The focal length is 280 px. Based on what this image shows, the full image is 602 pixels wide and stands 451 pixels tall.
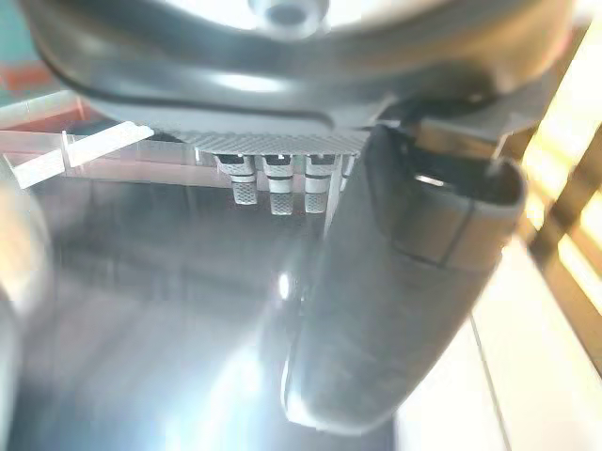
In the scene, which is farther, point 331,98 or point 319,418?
point 319,418

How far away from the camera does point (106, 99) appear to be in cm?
4.5

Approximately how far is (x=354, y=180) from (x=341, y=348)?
4.0cm

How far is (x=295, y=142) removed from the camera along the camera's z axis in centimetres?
7.4

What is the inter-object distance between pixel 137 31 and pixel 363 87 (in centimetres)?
3.7

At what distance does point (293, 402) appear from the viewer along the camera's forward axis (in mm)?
83

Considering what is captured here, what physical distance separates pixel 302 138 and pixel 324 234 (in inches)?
1.52

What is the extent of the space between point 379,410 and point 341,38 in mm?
88

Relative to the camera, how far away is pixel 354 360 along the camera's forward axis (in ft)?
0.228

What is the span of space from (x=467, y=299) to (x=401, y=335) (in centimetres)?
1.6

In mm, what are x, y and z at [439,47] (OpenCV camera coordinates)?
(18, -28, 41)

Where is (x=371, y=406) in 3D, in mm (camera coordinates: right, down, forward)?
(16, 47, 79)

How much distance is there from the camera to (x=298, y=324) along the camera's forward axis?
2.73 inches

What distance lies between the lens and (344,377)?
0.073 m

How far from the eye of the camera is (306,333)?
7.0 centimetres

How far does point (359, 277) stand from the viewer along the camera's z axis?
5.8cm

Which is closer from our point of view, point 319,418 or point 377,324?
point 377,324

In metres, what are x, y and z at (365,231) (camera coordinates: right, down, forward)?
(0.010, -0.001, 0.053)

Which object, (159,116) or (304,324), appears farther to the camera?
(304,324)

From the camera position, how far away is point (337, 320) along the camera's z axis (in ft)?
0.216

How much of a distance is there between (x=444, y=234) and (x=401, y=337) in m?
0.027
